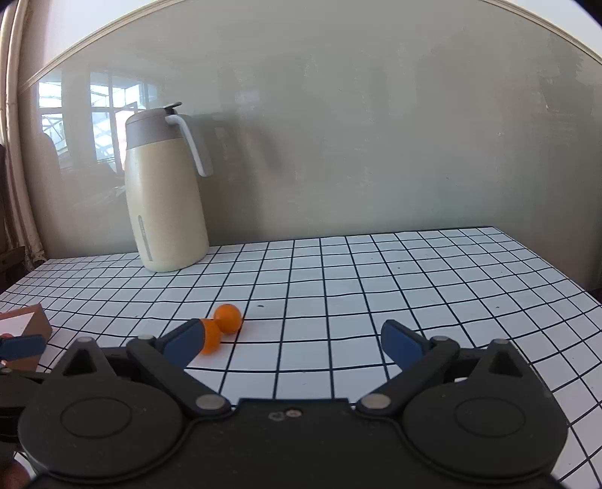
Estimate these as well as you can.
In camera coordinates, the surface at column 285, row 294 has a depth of 35.5 cm.
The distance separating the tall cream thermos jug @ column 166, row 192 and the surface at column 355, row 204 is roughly 34.3 cm.
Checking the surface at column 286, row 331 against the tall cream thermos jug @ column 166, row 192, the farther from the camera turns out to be the tall cream thermos jug @ column 166, row 192.
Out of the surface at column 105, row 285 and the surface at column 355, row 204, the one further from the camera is the surface at column 355, row 204.
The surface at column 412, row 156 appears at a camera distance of 48.6 cm.
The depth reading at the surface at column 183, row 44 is 41.4 cm.
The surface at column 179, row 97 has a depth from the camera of 46.1 cm.
